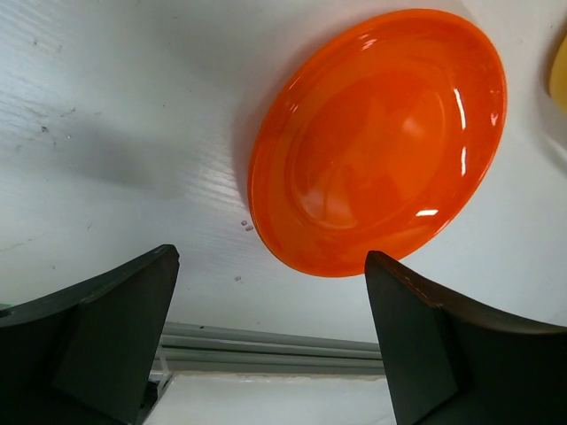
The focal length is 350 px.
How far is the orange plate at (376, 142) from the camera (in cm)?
16.8
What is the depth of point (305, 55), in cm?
15.1
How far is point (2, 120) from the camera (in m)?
0.127
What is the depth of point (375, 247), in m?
0.227
